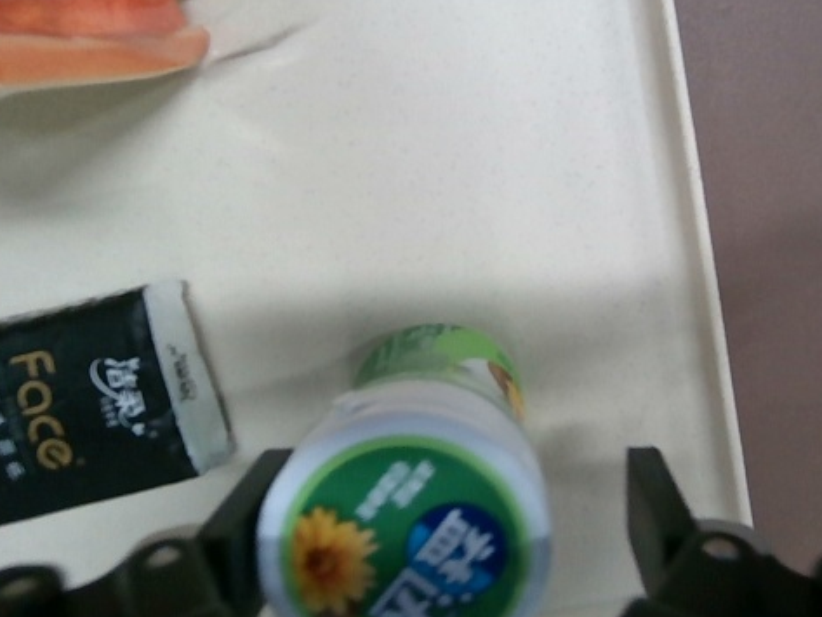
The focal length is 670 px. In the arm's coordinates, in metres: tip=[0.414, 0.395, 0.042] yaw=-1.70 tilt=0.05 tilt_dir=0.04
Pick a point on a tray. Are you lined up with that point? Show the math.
Tray: at (464, 150)
Going straight down, the gripper lands at: (468, 463)
Gap right in the image ≈ -0.003 m
Gap up in the image ≈ 0.074 m
Image right, in the arm's axes = (cos(yaw), sin(yaw)) = (cos(-1.70), sin(-1.70)) = (-0.129, -0.992)
Image up, in the arm's axes = (-sin(yaw), cos(yaw)) = (0.992, -0.129)
Move = gap right * image right + gap up * image up = -0.003 * (-0.129, -0.992) + 0.074 * (0.992, -0.129) = (0.074, -0.007) m
Goal = tip + move = (0.414, 0.395) + (0.074, -0.007) = (0.488, 0.388) m
Distance to move = sqrt(0.074^2 + (-0.007)^2) = 0.074 m
Lined up (within 0.02 m)? 0.074 >= 0.02, so no
